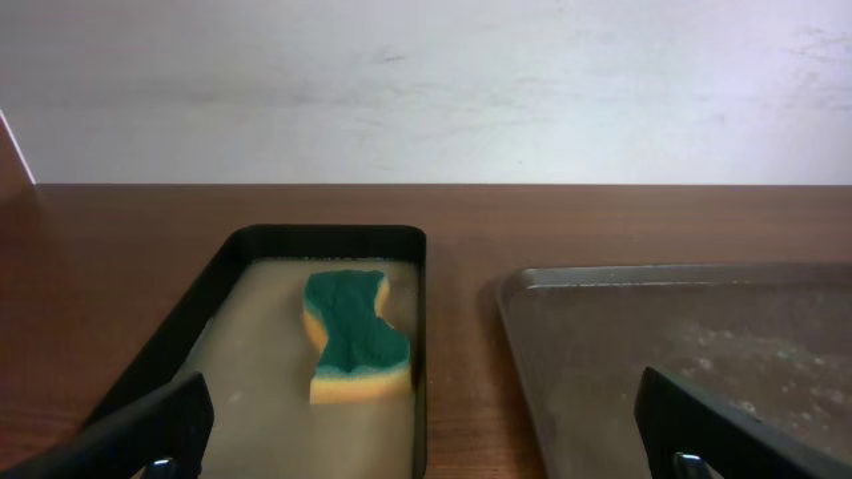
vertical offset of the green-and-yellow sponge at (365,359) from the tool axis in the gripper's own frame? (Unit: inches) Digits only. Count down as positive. 4.8
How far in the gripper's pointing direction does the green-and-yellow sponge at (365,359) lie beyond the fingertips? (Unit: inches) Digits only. 5.9
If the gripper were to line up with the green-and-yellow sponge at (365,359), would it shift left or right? left
